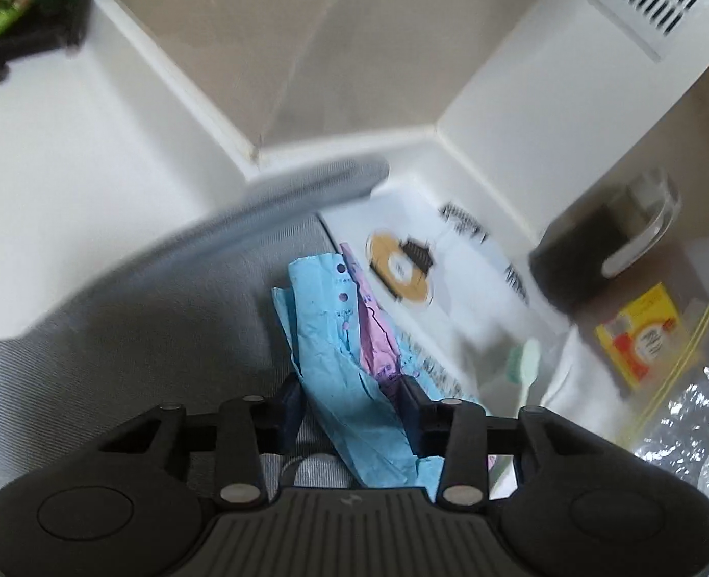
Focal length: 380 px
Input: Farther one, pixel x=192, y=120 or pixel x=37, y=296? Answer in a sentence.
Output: I'd go with pixel x=192, y=120.
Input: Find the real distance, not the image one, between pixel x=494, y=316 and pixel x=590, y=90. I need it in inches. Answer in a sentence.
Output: The distance is about 8.4 inches.
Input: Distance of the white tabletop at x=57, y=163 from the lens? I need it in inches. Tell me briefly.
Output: 7.0 inches, roughly.
